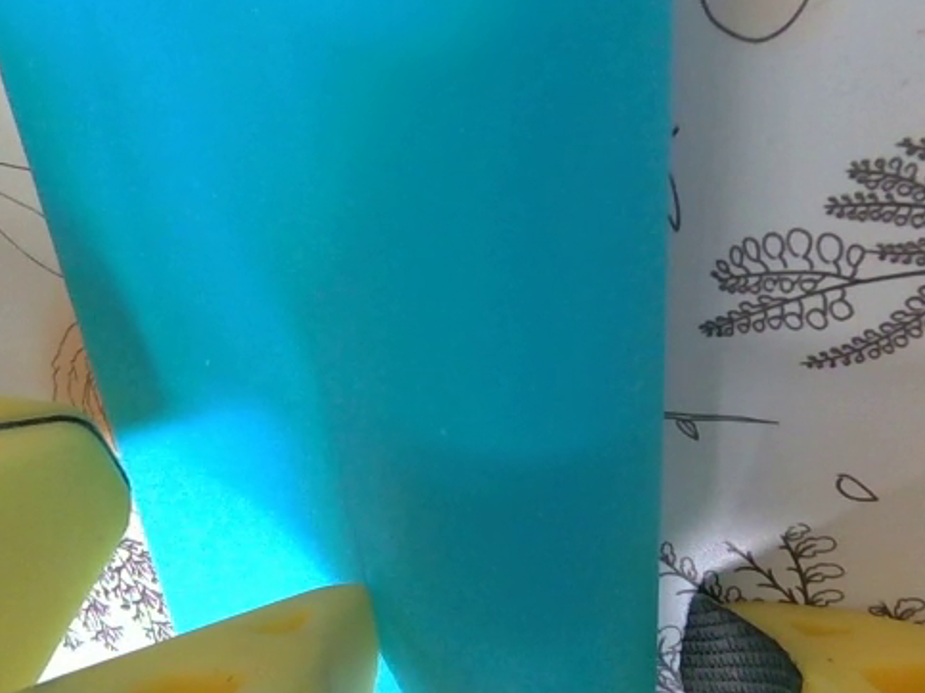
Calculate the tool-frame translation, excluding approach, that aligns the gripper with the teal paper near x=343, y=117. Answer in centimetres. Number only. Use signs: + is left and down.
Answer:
[+2.1, -5.9]
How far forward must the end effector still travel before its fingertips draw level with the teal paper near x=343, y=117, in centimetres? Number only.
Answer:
0.6
